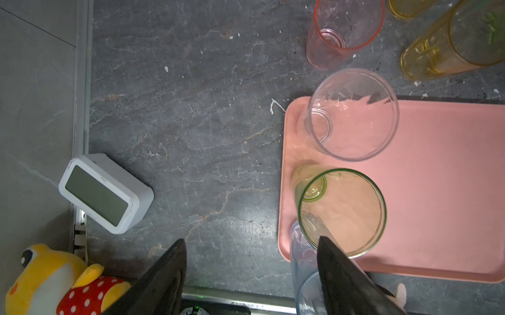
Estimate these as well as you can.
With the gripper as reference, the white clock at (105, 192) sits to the left.
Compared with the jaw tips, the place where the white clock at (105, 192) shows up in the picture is higher.
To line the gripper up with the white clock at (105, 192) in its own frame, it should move 23.7 centimetres to the left and 10.1 centimetres down.
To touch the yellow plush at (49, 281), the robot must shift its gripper 31.7 centimetres to the left, 21.1 centimetres down and 10.5 centimetres forward.
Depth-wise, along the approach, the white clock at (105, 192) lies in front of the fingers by 17.1 centimetres.
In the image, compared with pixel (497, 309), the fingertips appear higher.
